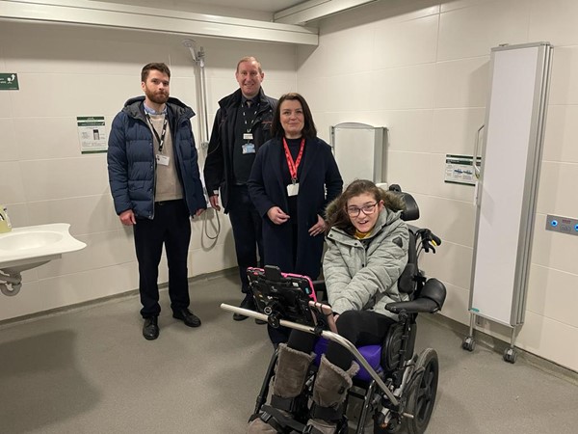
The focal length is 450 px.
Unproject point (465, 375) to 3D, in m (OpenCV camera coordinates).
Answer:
(0.99, 0.89, 2.52)

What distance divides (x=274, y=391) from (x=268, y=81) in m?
2.95

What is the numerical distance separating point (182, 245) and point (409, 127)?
1.77 metres

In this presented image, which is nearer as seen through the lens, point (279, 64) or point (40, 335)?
point (40, 335)

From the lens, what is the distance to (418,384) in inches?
75.7

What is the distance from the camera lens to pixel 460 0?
107 inches

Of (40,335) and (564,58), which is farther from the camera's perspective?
(40,335)

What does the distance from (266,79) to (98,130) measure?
1511 millimetres

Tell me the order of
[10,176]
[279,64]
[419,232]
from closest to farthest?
1. [419,232]
2. [10,176]
3. [279,64]

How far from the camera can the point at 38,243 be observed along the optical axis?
7.80 ft

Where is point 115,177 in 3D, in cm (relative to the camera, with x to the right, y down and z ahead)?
(-106, -24, 275)

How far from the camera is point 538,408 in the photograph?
7.38 ft

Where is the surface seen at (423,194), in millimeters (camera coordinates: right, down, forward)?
(933, -157, 3117)

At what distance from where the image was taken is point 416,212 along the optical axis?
2.21 m

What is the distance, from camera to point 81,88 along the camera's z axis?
3.19 metres

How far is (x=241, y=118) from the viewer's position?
306 cm

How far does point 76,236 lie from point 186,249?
90 centimetres

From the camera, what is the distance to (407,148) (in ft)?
10.4

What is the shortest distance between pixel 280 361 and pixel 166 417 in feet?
2.78

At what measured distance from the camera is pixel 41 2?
2.63 m

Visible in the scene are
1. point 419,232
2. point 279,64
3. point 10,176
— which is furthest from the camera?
point 279,64

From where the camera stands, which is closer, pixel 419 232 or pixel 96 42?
pixel 419 232

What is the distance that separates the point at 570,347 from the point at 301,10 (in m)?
2.99
